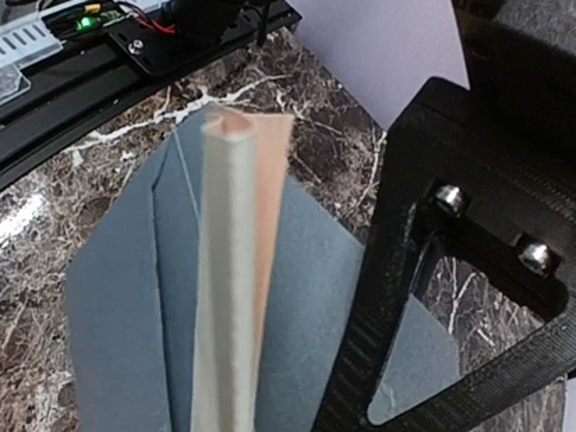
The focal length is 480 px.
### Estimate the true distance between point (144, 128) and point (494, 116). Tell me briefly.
33.0 centimetres or so.

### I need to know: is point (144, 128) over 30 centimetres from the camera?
Yes

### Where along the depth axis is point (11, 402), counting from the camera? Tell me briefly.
The depth is 22.5 centimetres.

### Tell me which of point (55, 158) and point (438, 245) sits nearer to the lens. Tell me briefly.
Point (438, 245), by the look of it.

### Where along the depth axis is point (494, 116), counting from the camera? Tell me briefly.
Somewhere near 9.2 centimetres.

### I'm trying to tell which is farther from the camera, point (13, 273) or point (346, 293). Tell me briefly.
Point (13, 273).

